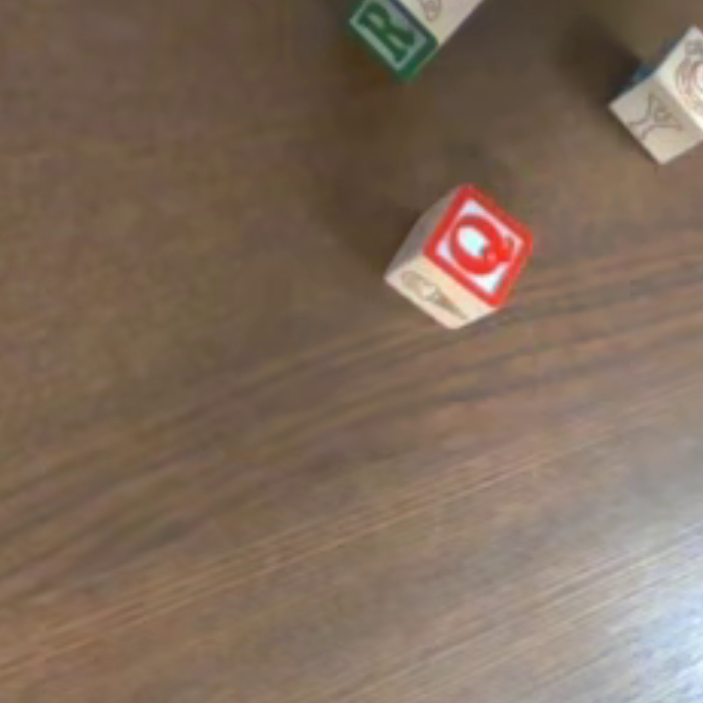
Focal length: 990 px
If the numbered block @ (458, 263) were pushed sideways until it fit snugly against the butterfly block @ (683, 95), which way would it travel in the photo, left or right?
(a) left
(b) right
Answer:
(b) right
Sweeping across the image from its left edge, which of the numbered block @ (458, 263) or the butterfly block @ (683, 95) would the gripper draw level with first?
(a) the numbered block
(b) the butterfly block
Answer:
(a) the numbered block
